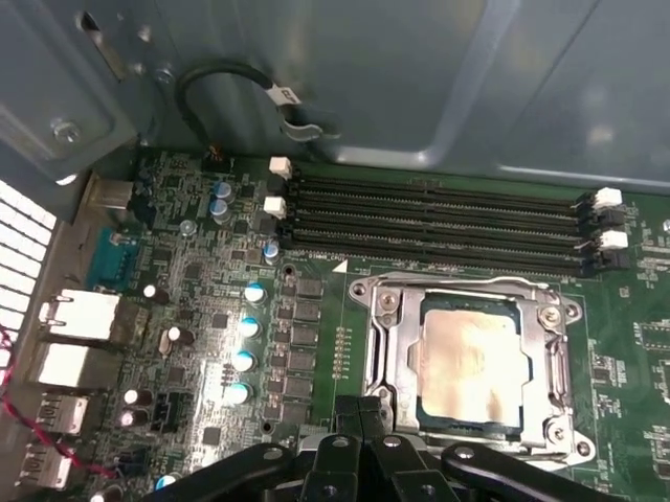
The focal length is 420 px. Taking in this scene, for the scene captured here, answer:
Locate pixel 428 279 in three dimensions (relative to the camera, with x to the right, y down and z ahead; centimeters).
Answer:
(4.2, 1.1, 18.2)

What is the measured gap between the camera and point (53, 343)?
0.15 metres

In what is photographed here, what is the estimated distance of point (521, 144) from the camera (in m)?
0.18

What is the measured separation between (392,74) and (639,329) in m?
0.15

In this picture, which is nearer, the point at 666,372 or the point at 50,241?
the point at 50,241

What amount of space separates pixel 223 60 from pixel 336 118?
0.05m

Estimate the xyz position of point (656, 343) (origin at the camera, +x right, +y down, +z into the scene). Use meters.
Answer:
(0.141, 0.038, 0.178)

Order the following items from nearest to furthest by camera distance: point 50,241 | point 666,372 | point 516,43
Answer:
point 516,43 → point 50,241 → point 666,372

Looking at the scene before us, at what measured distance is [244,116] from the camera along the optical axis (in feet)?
0.59

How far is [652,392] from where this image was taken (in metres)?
0.17

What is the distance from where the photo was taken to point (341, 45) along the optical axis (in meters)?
0.14

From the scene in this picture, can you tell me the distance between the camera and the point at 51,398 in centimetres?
15.3

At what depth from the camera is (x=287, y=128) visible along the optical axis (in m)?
0.18

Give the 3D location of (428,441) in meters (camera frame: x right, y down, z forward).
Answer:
(0.037, 0.072, 0.159)

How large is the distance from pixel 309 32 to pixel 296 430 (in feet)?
0.48

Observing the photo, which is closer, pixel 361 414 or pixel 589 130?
pixel 361 414

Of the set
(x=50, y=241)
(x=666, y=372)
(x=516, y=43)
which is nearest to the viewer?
(x=516, y=43)

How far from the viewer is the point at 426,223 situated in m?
0.19

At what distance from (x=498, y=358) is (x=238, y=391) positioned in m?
0.10

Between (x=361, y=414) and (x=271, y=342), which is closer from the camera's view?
(x=361, y=414)

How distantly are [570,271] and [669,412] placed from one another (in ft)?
0.22

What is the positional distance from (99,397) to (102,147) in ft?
0.32

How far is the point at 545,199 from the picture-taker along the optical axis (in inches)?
7.75
